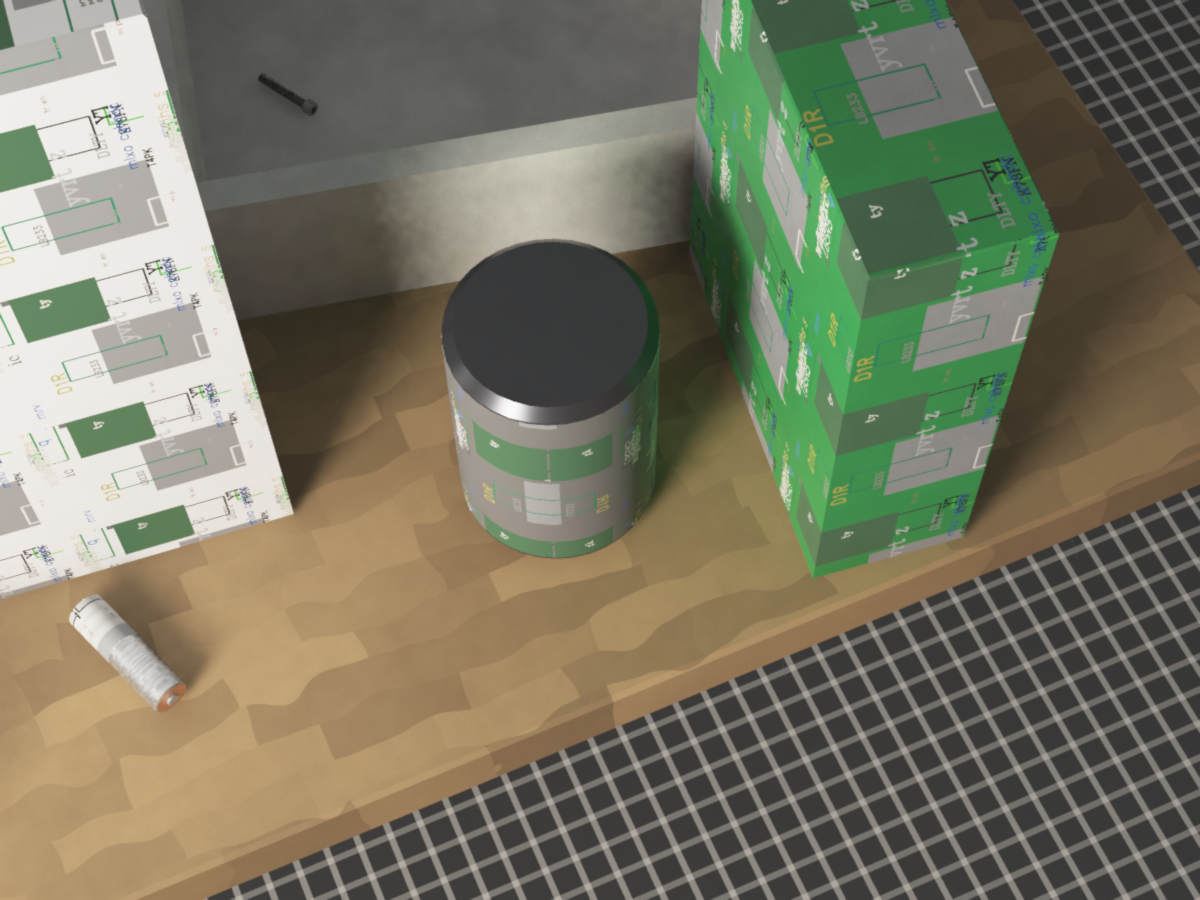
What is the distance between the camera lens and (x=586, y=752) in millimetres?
1762

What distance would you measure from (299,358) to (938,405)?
0.890ft

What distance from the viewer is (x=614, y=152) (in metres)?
0.803

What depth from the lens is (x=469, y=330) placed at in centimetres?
71.6

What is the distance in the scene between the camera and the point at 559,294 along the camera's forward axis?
28.44 inches

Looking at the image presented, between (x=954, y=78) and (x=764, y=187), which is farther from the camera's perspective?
(x=764, y=187)

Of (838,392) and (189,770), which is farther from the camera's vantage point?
(189,770)

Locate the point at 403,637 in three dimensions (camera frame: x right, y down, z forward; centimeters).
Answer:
(-7.2, 6.9, 78.2)

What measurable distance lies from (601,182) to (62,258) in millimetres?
251

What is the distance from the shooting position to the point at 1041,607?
71.72 inches

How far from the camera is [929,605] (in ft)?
5.983

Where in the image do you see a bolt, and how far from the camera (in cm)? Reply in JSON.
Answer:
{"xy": [290, 95], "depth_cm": 89.4}

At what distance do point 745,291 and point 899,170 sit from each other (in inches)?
5.91

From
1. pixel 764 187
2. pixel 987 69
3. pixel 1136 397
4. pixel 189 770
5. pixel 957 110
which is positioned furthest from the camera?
pixel 987 69

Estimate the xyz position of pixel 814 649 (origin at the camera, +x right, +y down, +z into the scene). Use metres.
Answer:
(0.182, 0.169, 1.805)

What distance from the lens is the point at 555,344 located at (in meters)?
0.713

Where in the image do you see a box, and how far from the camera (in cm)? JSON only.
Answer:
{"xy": [863, 260], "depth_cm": 61.8}

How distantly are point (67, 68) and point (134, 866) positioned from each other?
0.305 m

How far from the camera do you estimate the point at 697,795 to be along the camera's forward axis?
1743mm
